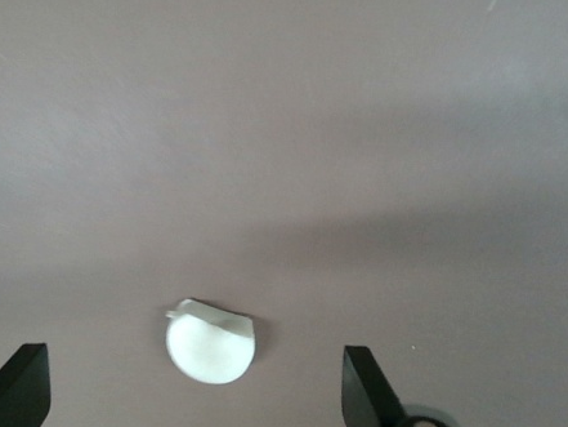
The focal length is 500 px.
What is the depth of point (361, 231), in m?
0.352
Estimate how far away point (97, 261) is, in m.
0.368
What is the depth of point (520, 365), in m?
0.354
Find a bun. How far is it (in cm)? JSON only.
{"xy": [211, 343], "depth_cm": 33.8}
